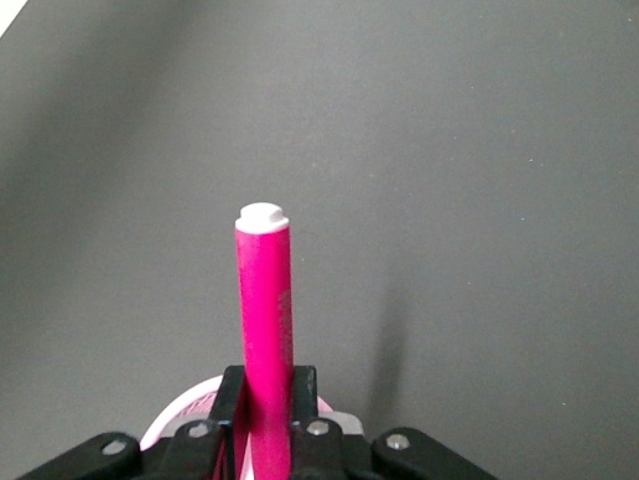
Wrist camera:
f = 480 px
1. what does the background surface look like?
a plain grey surface with small light specks
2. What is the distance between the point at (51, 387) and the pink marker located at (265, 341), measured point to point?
23.0 centimeters.
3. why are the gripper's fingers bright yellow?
they aren't, they're black
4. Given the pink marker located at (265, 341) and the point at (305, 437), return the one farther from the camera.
The pink marker located at (265, 341).
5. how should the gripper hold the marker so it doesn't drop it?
keep a steady, gentle squeeze on the barrel so it doesn't slip or get crushed.
